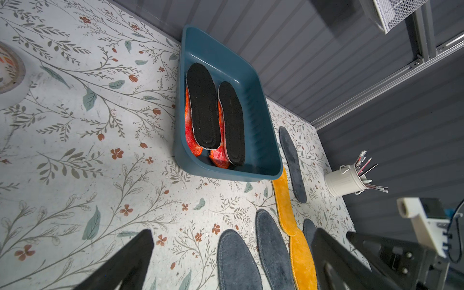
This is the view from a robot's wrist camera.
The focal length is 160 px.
Ignoring left-right and up-down, how far ahead of the fingers along the gripper's axis is the black insole located at 200,85 (cm)? Tell me briefly. It's 34 centimetres.
sideways offset the black insole located at 200,85 vs gripper
I need it in cm. Tell me briefly. Estimate: 7 centimetres left.
how much up/down does the arm need to go, in the end effector's frame, to face the black insole located at 200,85 straight on
I need it in cm. Tell me briefly. Around 3 centimetres up, I think.
